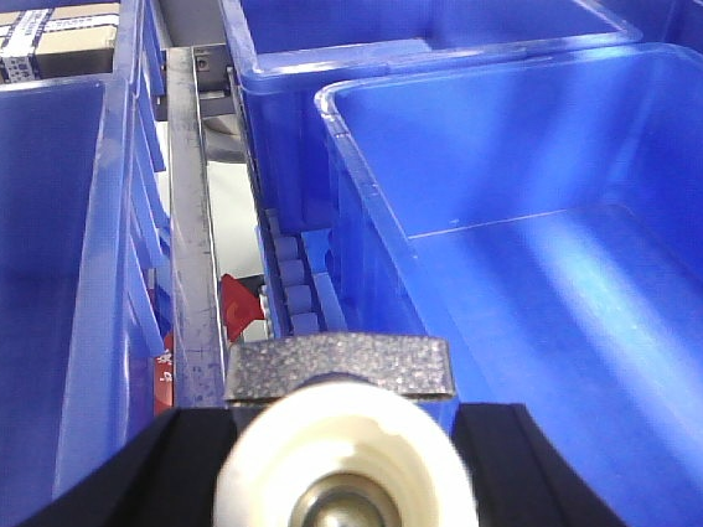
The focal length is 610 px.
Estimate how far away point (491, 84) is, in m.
0.51
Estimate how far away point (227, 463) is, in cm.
9.0
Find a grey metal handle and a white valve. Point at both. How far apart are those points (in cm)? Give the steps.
Grey metal handle: pixel (339, 370), depth ≈ 10.3 cm
White valve: pixel (346, 434), depth ≈ 9.1 cm
Offset in the image plane ≈ 0.8 cm
Depth offset = 10.3 − 9.1 = 1.2 cm
Distance = √(offset in the image plane² + depth offset²) = √(0.8² + 1.2²) = 1.4 cm
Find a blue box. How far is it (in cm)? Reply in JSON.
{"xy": [547, 285], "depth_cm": 52.6}
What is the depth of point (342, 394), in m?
0.09
